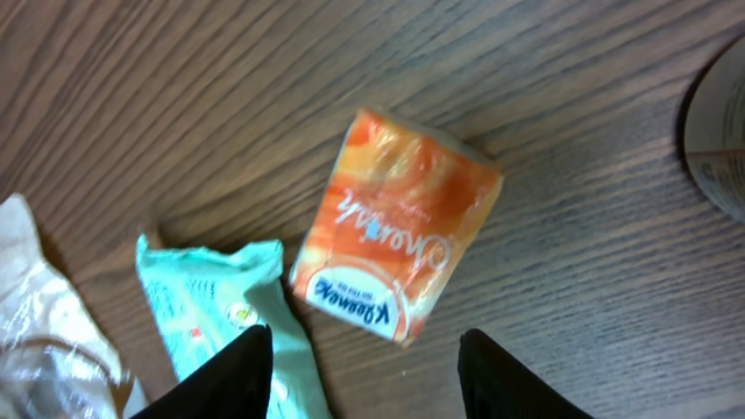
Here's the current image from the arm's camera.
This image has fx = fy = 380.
### Sweeping your eyes across this photo in one direction, from which side, right or left, should you start so that the teal pack is seen before the orange packet seen at (x=412, y=190)?
Left.

### In a horizontally flipped copy of this photo, which side of the teal pack would the orange packet seen at (x=412, y=190) be on: right or left?
Left.

### If you rotated this photo by 180 degrees, would the teal pack be the lower of the two, compared with the orange packet seen at (x=412, y=190)?
No.

